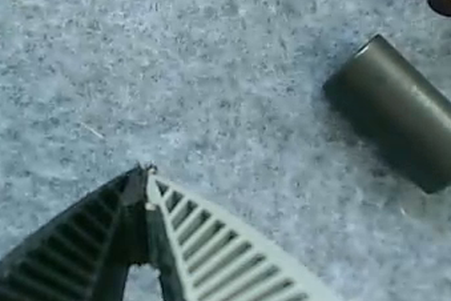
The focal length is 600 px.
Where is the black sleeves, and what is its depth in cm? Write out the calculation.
Position in the image: (403, 112)
Edges: (379, 144), (434, 88)
Size in pixels = √((434 − 379)² + (144 − 88)²) = 78 px
True size ≈ 1.6 cm
Distance from the camera = focal length × true size ÷ size in pixels = 600 × 1.6 ÷ 78 = 12.3 cm
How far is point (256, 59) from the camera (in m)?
0.146
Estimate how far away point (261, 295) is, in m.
0.091
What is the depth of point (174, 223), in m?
0.109
